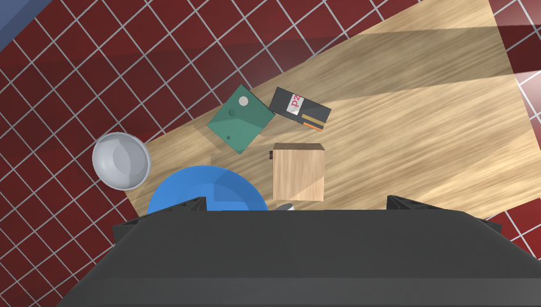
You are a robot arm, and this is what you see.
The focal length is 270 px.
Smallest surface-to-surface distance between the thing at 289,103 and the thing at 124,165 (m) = 0.213 metres
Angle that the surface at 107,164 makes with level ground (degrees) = 38 degrees
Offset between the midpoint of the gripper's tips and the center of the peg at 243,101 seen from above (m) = 0.098 metres
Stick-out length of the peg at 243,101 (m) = 0.010 metres
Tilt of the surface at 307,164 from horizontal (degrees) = 0 degrees
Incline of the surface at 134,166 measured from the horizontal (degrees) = 0 degrees
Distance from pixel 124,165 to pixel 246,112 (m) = 0.240 metres
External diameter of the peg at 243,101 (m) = 0.014 metres
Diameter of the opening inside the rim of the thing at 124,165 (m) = 0.093 metres
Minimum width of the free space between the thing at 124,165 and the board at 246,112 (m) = 0.108 metres
